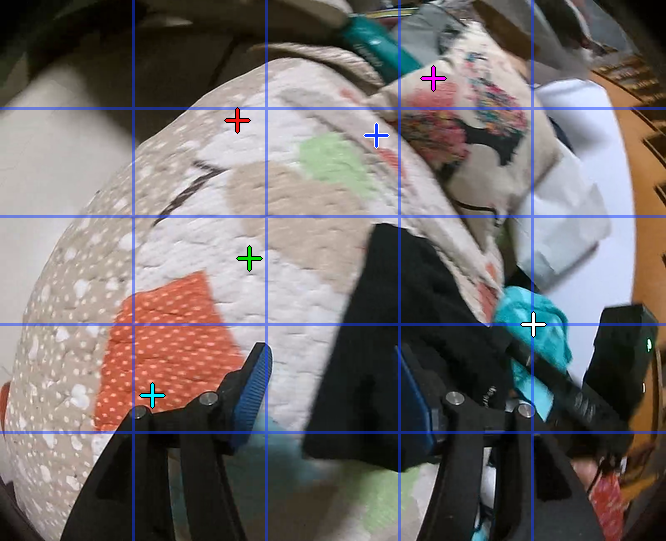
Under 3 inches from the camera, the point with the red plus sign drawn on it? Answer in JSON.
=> {"result": false}
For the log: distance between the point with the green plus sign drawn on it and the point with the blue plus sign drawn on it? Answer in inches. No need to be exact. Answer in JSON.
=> {"result_in": 11}
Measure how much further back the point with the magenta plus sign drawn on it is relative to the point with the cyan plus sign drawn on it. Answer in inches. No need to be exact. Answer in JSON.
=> {"result_in": 8}
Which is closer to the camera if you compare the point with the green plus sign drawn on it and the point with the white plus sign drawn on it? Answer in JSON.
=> {"result": "point with the green plus sign drawn on it"}
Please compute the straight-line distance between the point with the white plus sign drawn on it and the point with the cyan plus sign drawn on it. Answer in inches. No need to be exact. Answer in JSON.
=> {"result_in": 23}
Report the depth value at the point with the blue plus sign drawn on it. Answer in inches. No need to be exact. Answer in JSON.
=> {"result_in": 12}
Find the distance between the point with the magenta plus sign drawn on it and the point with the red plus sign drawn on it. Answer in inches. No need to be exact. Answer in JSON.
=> {"result_in": 13}
